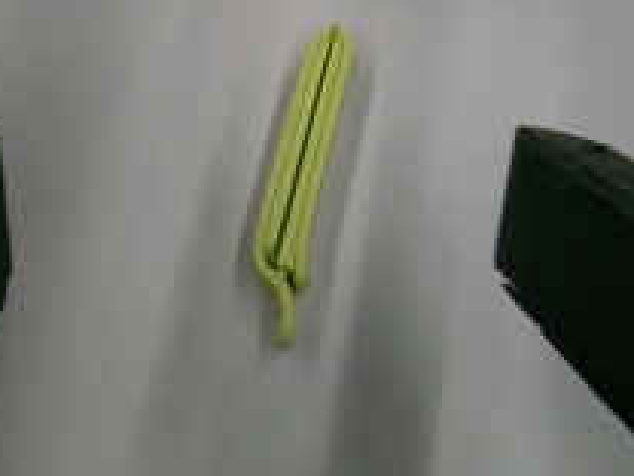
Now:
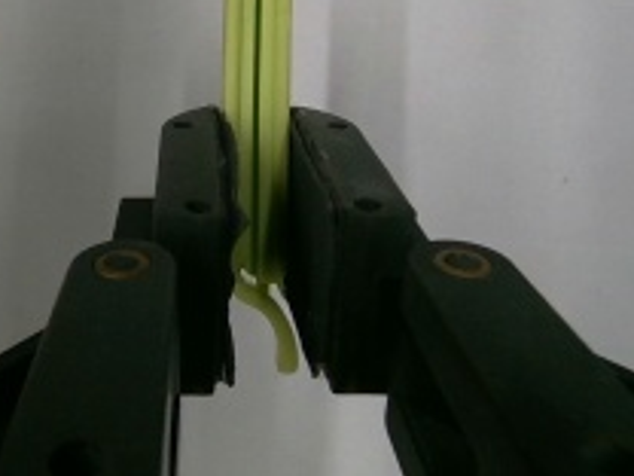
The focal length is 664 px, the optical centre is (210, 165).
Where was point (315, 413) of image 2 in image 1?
out of view
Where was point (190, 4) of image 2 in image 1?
[93, 145]
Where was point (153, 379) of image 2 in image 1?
on the gripper
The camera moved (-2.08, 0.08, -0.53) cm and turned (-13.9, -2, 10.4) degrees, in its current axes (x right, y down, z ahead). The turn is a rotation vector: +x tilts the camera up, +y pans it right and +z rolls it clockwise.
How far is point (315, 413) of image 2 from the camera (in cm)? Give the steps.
Same point in image 1: out of view, so can't triangulate
Depth by eye ≈ 14.4 cm
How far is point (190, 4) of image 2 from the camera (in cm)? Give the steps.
Same point in image 1: (93, 145)
Lens distortion: small
Without the rotation = (93, 145) rotated by (13.9, 2, -10.4) degrees = (97, 1)
Parallax in x = 97 − 190 = -93 px
Pixels from centre = 97 − 210 = -113 px
Depth = (focal length × move right − pixels from centre × move ahead) ÷ parallax = (664 × (-2.08) − (-113) × (-0.53)) ÷ (-93) = (-1381.12 − 59.89) ÷ (-93) = -1441.01 ÷ (-93) = 15.5 cm
